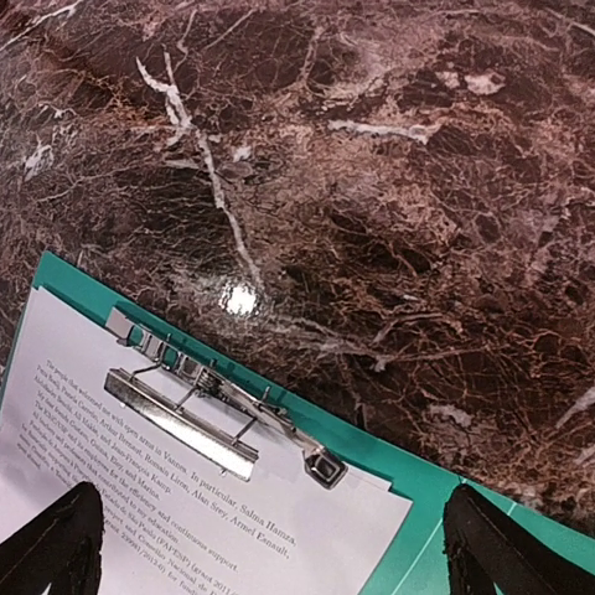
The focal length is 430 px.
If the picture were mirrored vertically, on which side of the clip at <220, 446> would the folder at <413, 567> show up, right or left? right
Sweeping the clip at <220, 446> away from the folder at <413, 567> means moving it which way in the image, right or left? left
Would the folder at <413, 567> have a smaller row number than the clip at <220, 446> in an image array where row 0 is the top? no
